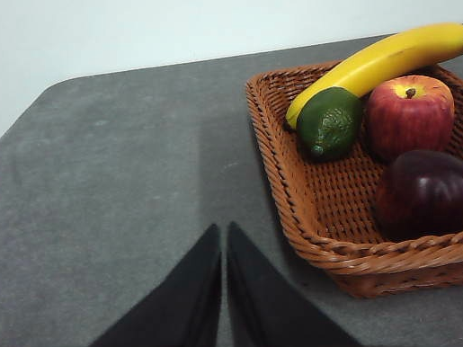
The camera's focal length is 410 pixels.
The banana, as compared with the green fruit at (x=330, y=118), is found further to the right in the image.
The red apple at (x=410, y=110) lies, in relation to the wicker basket at (x=322, y=199), on the right side of it in the image.
Toward the green fruit at (x=330, y=118), the wicker basket at (x=322, y=199) must move in the image in this vertical direction: up.
